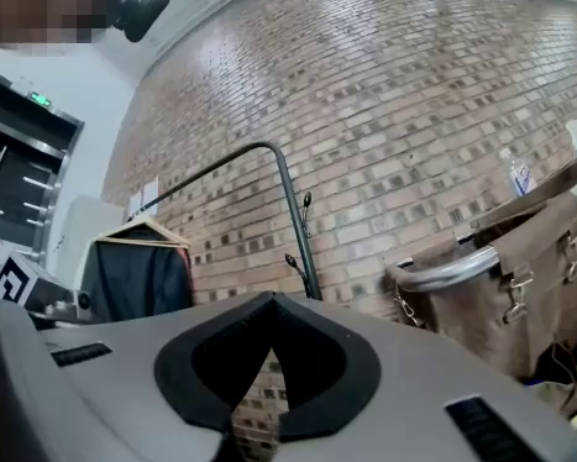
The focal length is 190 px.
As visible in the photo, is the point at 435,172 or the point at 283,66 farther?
the point at 283,66

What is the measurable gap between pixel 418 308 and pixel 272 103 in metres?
1.056

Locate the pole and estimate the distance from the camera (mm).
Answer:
(305, 252), 449 mm

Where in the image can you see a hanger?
(142, 241)

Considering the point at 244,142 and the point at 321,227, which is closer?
the point at 321,227

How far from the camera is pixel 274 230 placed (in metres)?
0.752

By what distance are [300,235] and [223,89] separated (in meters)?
1.300

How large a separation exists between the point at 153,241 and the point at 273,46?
1535 mm

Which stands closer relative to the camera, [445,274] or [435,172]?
[445,274]

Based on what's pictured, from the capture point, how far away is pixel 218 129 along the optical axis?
99.7 cm

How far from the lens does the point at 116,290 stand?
0.601m

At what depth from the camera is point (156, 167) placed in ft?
3.972

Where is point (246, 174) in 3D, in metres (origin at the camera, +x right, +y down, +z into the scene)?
(-0.201, -0.266, 0.848)

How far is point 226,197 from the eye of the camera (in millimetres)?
872

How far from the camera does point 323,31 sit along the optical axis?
829 mm

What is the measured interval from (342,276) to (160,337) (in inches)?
24.75

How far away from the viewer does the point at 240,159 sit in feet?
2.884

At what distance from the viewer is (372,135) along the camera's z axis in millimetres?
649

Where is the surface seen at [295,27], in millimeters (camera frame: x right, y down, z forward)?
(84, -1540, 931)
